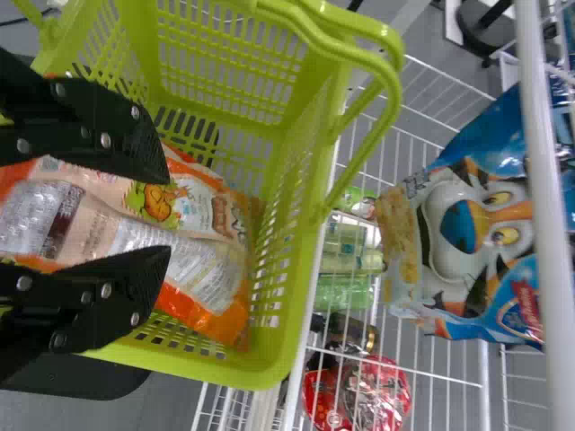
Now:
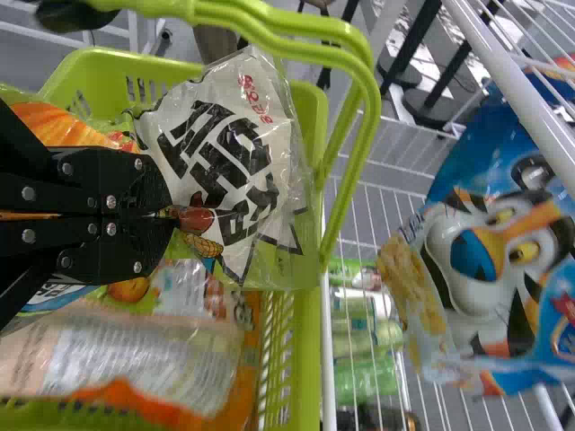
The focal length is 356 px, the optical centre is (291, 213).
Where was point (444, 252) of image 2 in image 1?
[436, 216]
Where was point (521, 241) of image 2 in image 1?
[506, 226]
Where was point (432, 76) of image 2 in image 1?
out of view
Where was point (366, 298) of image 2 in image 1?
[359, 228]
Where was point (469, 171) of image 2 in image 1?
[485, 144]
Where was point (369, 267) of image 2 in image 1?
[370, 198]
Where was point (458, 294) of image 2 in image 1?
[437, 255]
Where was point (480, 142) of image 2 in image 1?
[505, 119]
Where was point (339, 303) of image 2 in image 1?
[334, 228]
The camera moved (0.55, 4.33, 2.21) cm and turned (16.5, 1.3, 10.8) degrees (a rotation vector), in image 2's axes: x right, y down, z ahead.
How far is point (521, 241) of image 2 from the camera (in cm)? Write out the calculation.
Match in image 1: (506, 226)
Lens distortion: small
Without the rotation = (506, 226) rotated by (-16.5, -1.3, -10.8) degrees = (511, 289)
Disparity in y = 289 - 241 = 48 px
Pixels from centre = 289 - 213 = 76 px
Depth = (focal length * move down - pixels from centre * move ahead) / disparity = (356 * 4.33 - 76 * 2.21) / 48 = (1541.48 - 167.96) / 48 = 1373.52 / 48 = 28.6 cm
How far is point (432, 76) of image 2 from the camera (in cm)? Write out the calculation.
Match in image 1: out of view, so can't triangulate
Estimated depth: about 247.4 cm
